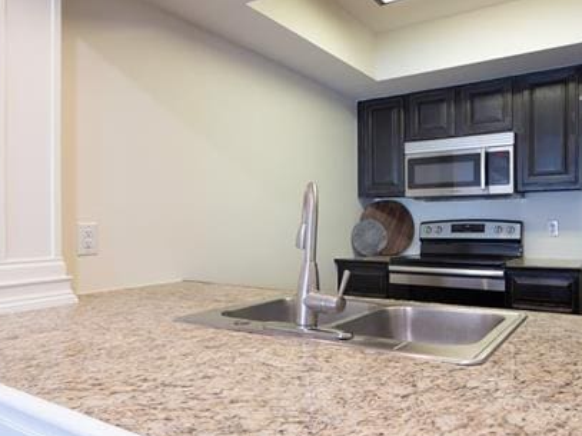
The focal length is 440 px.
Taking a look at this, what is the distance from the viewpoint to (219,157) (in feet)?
7.85

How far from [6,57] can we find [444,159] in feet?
8.02

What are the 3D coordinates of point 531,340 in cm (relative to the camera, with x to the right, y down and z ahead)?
(56, 28, 95)

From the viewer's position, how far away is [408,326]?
1.42m

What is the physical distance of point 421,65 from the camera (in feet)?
9.13

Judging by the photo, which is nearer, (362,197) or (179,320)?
(179,320)

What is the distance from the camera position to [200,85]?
91.0 inches

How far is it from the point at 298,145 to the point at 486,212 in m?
1.46

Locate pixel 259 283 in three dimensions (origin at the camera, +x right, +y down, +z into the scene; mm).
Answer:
(-171, 382, 2587)

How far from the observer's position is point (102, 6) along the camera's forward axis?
1.94 metres

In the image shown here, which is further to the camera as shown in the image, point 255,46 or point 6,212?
point 255,46

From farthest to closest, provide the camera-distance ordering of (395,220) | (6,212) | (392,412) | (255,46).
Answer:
(395,220) > (255,46) > (6,212) > (392,412)

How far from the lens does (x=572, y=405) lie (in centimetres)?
59

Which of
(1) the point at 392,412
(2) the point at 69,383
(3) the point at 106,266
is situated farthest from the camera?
(3) the point at 106,266

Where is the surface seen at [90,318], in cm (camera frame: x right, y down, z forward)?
(-58, 30, 137)

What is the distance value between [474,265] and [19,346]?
89.8 inches

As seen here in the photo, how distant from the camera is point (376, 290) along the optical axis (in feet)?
9.76

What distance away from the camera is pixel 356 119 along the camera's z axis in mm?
3517

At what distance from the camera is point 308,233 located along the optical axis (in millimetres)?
1306

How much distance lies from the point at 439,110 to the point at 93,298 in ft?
8.11

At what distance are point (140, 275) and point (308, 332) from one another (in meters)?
1.15

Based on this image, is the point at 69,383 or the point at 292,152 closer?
the point at 69,383

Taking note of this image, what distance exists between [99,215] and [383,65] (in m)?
2.03
